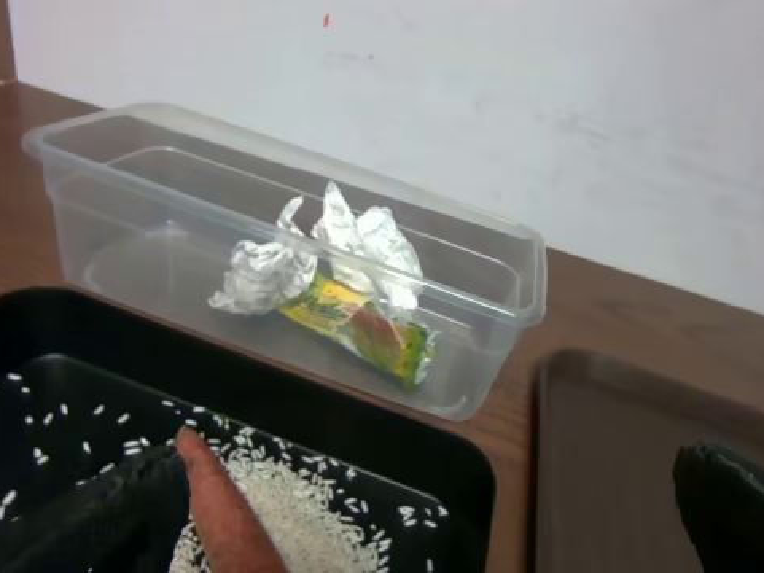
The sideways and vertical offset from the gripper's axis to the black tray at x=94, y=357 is 19.0 cm left and 9.2 cm down.
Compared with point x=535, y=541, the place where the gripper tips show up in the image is higher.
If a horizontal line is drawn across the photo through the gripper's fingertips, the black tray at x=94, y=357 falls above it.
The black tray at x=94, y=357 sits 29.2 cm from the camera.
